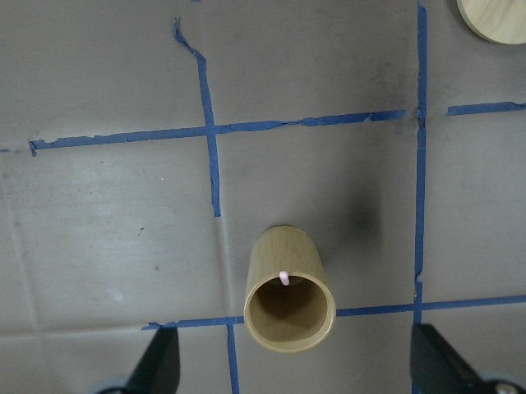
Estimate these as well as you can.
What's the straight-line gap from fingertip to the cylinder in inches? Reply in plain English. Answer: Estimated at 9.7 inches.
